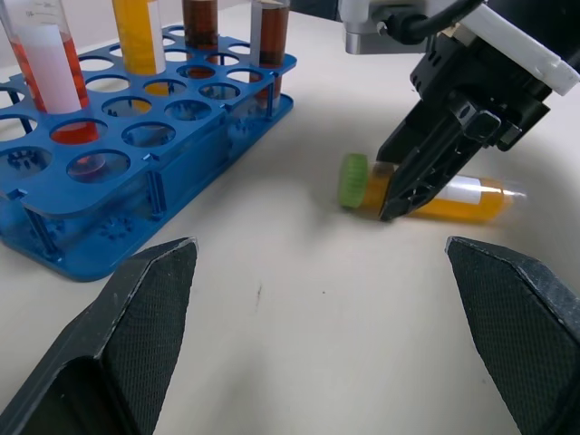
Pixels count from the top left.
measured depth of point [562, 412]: 6 centimetres
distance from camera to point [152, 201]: 20 centimetres
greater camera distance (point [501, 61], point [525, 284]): Point [501, 61]
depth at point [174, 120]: 21 centimetres
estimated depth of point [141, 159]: 18 centimetres
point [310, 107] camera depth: 34 centimetres
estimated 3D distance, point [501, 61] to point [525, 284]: 13 centimetres
